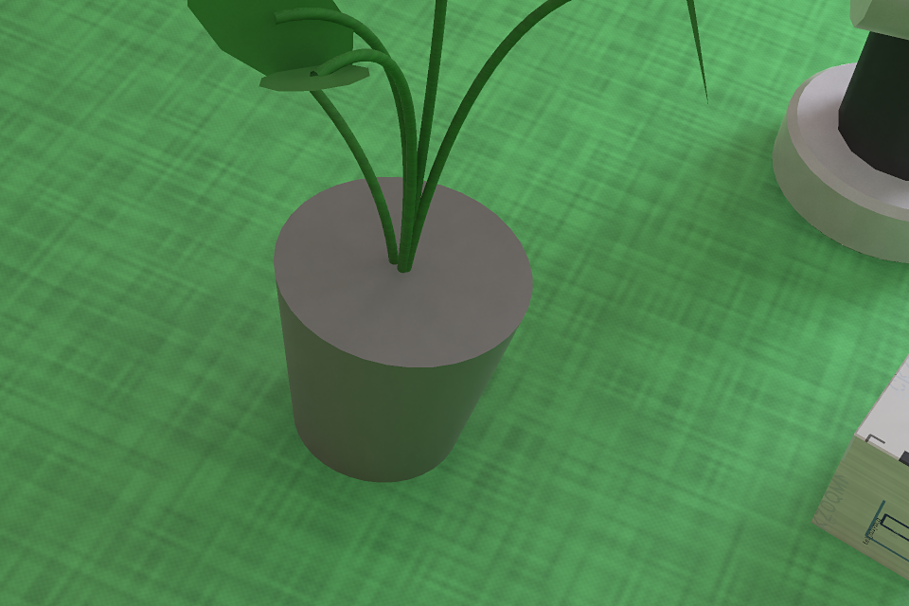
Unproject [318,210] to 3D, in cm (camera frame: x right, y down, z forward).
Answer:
(-5.4, -3.7, 74.6)

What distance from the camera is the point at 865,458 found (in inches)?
29.64

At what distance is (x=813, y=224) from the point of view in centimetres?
91.2

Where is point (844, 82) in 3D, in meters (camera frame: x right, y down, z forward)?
(0.196, -0.111, 0.942)

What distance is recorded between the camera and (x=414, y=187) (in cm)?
69.0

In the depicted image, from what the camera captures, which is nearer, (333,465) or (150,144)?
(333,465)

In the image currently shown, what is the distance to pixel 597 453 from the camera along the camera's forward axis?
0.802 meters

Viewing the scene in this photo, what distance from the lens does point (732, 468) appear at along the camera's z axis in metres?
0.807

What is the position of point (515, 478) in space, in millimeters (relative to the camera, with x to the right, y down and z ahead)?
(26, 74, 786)

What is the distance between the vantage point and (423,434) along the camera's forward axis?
74.5 centimetres

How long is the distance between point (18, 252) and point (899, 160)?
41.2 centimetres

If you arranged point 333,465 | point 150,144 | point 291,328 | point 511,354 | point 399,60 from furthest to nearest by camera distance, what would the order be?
point 399,60
point 150,144
point 511,354
point 333,465
point 291,328

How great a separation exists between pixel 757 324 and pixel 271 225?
23.0 cm

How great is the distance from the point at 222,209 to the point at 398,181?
0.134m

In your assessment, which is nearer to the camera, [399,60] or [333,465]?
[333,465]

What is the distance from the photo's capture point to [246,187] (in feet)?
2.884

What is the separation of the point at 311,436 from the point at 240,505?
0.040m

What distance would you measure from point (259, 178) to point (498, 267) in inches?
7.37

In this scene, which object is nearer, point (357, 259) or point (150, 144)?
point (357, 259)

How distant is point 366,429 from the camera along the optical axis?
0.739m

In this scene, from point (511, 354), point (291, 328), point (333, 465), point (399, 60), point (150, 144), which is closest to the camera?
point (291, 328)

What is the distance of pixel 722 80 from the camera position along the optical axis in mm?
985
